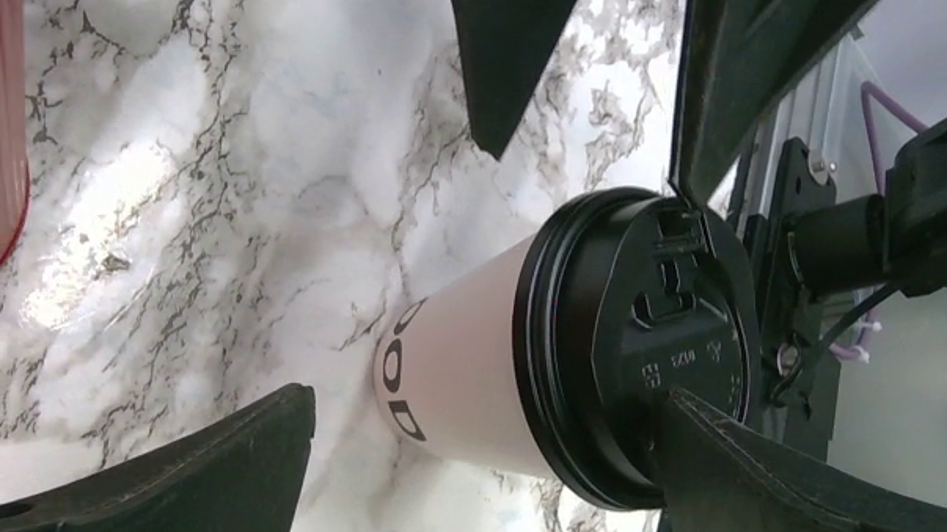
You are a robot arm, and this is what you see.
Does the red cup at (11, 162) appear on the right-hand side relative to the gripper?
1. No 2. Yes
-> 1
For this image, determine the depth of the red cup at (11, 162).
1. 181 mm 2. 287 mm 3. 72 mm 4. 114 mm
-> 1
